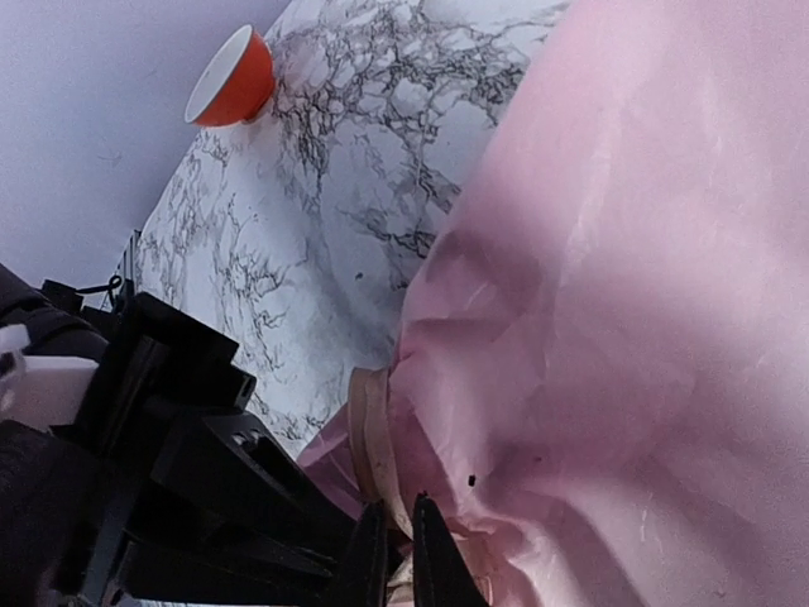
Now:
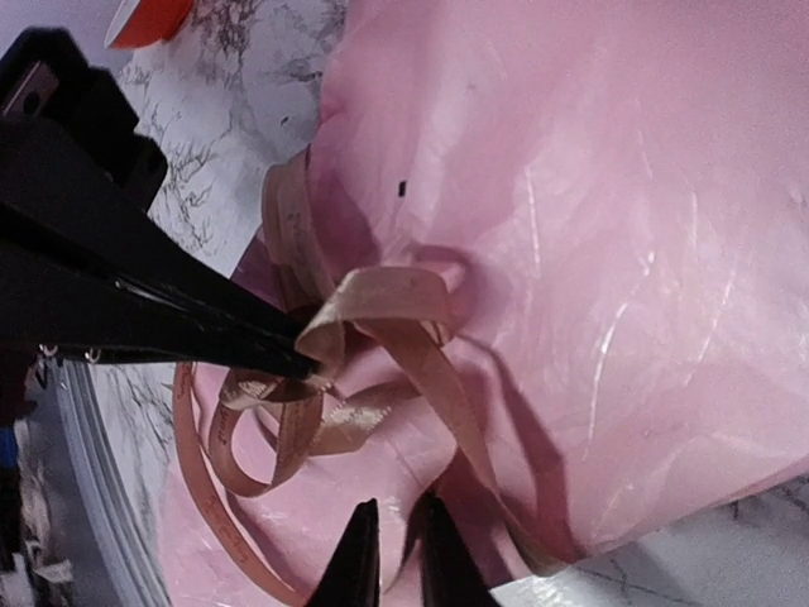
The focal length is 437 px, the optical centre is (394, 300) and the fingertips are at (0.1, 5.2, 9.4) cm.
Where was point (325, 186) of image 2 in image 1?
[403, 422]
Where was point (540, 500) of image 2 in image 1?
out of view
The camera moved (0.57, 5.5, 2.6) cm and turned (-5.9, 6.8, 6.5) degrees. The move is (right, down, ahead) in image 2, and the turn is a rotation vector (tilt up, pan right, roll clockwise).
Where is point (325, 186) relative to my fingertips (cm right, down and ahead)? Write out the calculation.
In image 1: (403, 422)
Lens distortion: small
With the camera's turn undone = (403, 422) rotated by (5.9, -6.8, -6.5) degrees = (362, 376)
Disparity in y = 376 − 186 = 190 px
Pixels from centre = 376 − 300 = 76 px
Depth = (focal length × move down − pixels from centre × move ahead) / disparity = (437 × 5.5 − 76 × 2.6) / 190 = (2403.5 − 197.6) / 190 = 2205.9 / 190 = 11.6 cm
Right of the camera = (x − centre x) × depth / focal length = (325 − 394) × 11.6 / 437 = -1.8 cm
Down from the camera = (y − centre y) × depth / focal length = (186 − 300) × 11.6 / 437 = -3.0 cm
Offset = (right, down, depth) − fingertips = (-1.8, -3.0, 11.6) − (0.1, 5.2, 9.4) = (-1.9, -8.2, 2.2) cm
Is that point where the fingertips would close? no
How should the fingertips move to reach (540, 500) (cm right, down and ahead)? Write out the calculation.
In image 1: out of view, so can't triangulate
Estimated depth ≈ 7.8 cm
Right of the camera ≈ 2.9 cm
Down from the camera ≈ 4.0 cm
Offset = (right, down, depth) − fingertips = (2.9, 4.0, 7.8) − (0.1, 5.2, 9.4) = (2.8, -1.2, -1.6) cm
Is that point where the fingertips would close? maybe
